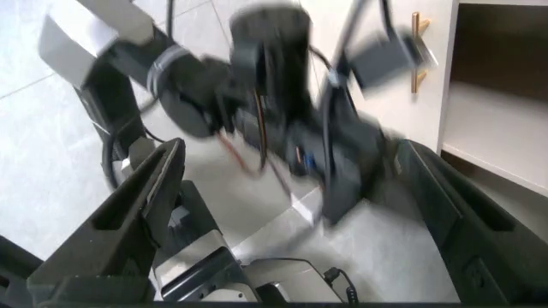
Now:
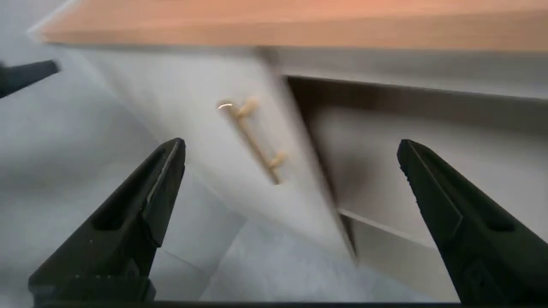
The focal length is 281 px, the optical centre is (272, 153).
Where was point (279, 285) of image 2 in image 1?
[349, 217]
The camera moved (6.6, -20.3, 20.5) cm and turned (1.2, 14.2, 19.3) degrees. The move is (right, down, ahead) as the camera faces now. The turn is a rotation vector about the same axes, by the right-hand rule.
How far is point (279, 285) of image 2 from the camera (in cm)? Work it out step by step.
Match in image 1: (349, 217)
Lens distortion: small
Corrected for the turn = (349, 217) rotated by (-1.2, -14.2, -19.3) degrees = (296, 204)
Parallax in y = 204 - 285 = -81 px
Pixels from centre = 204 - 153 = 51 px
Depth = (focal length * move down - pixels from centre * move ahead) / parallax = (281 * (-20.3) - 51 * 20.5) / (-81) = (-5704.3 - 1045.5) / (-81) = -6749.8 / (-81) = 83.3 cm
